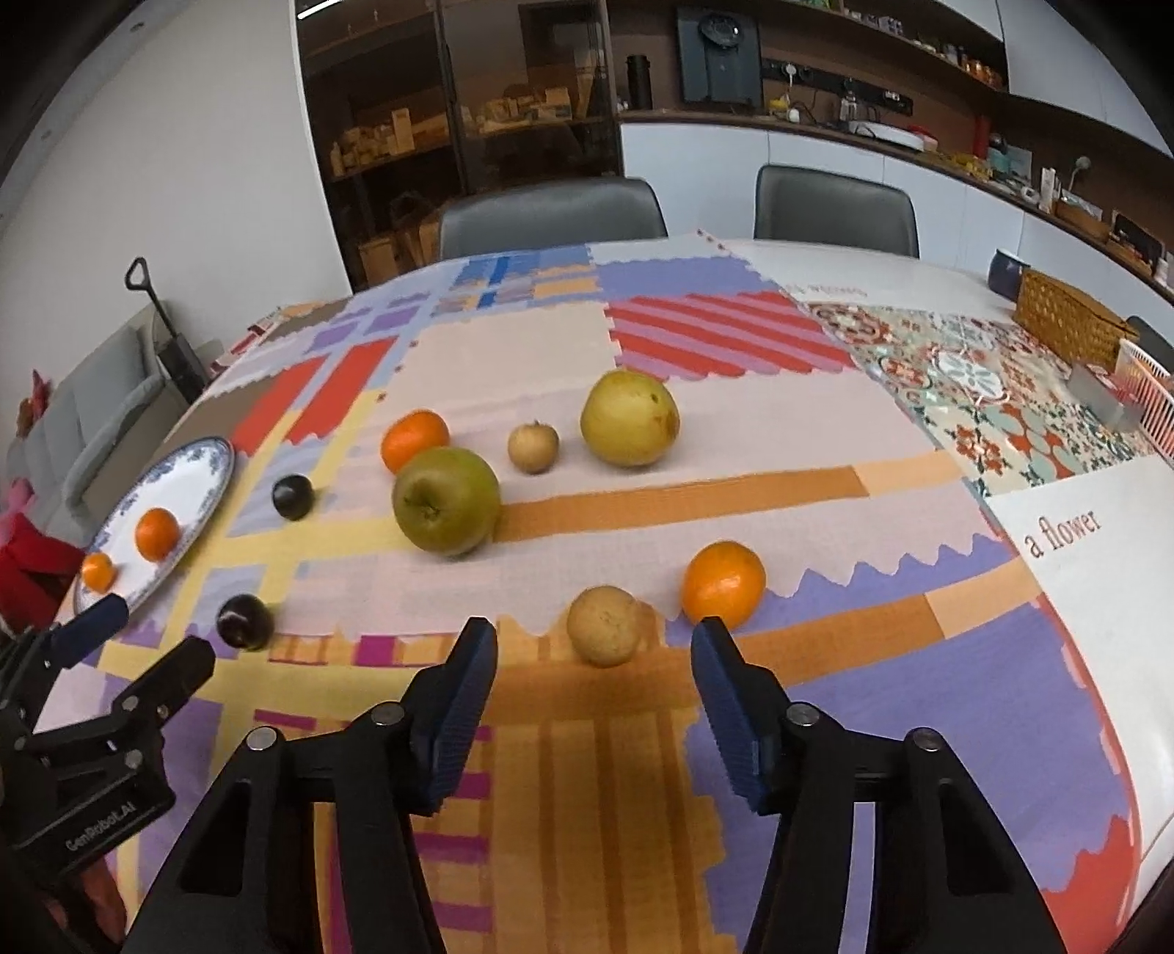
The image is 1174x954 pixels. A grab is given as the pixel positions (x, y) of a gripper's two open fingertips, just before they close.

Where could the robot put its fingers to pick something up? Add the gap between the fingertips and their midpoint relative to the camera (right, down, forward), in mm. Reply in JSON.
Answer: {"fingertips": [[384, 528], [530, 503]], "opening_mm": 72, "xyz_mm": [-64, 5, 200]}

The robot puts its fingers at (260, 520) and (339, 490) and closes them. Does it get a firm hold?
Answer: Yes

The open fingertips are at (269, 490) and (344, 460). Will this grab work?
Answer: No

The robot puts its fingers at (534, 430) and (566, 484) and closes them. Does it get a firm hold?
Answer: Yes

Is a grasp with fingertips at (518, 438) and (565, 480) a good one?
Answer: Yes

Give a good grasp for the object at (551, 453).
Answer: [[497, 481], [565, 432]]

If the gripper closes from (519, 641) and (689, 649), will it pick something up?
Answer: Yes

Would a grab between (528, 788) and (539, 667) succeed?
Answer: No

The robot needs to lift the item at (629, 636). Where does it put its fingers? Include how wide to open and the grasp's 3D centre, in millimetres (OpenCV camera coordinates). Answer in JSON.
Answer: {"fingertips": [[540, 644], [666, 625]], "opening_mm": 48, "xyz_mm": [4, 48, 164]}

